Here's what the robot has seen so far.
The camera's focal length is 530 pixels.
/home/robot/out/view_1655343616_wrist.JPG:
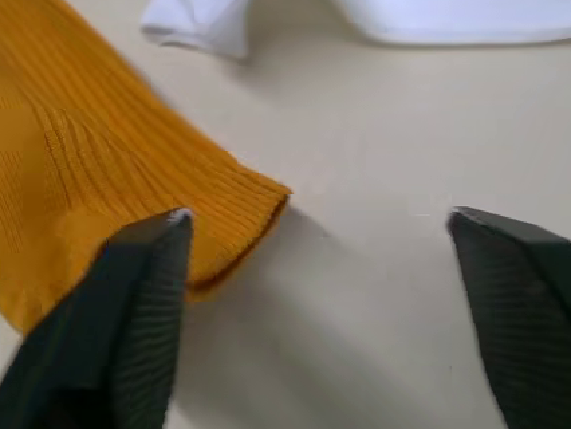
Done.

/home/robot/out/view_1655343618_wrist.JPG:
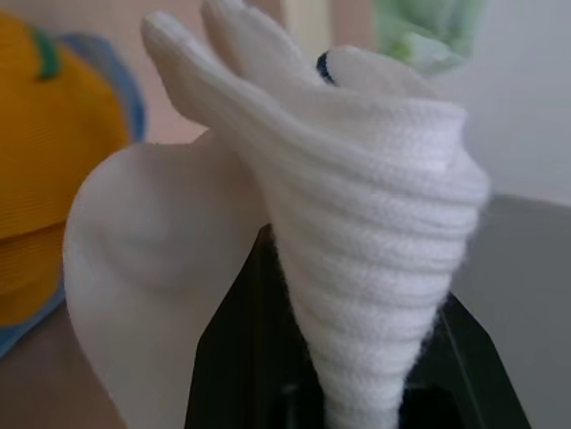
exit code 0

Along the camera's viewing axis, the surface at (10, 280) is 0.135 metres out.
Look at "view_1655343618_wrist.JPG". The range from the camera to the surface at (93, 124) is 0.158 metres.
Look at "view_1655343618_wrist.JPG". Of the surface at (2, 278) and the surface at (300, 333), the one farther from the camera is the surface at (2, 278).
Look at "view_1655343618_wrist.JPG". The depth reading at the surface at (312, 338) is 0.060 metres.
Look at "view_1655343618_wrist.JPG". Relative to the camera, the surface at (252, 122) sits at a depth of 0.064 metres.
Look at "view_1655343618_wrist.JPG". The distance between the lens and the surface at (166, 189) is 0.110 metres.
